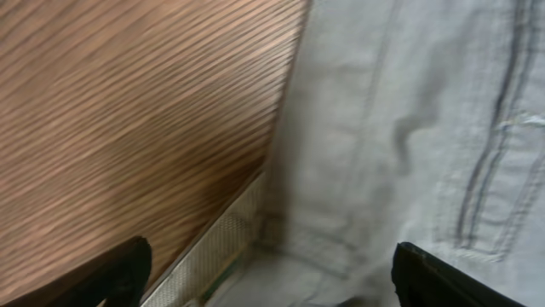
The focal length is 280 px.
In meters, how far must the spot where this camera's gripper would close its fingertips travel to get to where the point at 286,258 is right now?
0.057

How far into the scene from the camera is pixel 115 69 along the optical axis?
5.42 inches

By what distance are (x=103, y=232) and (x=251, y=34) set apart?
0.129 meters

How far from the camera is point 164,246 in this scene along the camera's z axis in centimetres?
14.7

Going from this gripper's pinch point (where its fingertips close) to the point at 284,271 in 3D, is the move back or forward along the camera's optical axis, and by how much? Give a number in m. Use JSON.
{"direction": "forward", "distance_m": 0.052}

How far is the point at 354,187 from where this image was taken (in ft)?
0.469

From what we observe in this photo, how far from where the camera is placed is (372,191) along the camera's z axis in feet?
0.469

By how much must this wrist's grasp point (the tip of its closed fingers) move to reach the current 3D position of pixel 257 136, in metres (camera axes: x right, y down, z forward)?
(-0.007, -0.043, 0.045)

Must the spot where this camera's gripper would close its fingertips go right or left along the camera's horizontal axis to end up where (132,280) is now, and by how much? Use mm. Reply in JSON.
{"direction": "left", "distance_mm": 42}

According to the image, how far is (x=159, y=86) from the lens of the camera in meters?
0.138

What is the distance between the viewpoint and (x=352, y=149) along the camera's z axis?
14.1 centimetres

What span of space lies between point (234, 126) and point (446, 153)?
0.359 feet

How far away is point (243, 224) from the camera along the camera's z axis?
5.72 inches

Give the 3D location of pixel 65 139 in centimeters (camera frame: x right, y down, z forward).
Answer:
(-10.8, -0.8, 14.1)

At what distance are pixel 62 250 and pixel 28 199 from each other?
3.2 centimetres

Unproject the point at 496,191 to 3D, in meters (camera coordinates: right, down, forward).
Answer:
(0.116, 0.019, 0.143)

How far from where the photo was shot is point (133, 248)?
84mm

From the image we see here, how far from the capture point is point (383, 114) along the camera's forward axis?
139mm

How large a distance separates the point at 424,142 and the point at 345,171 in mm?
43

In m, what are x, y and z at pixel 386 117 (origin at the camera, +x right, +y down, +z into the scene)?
(0.057, -0.019, 0.139)

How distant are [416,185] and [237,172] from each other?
9.3 centimetres

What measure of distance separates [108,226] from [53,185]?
3.6cm
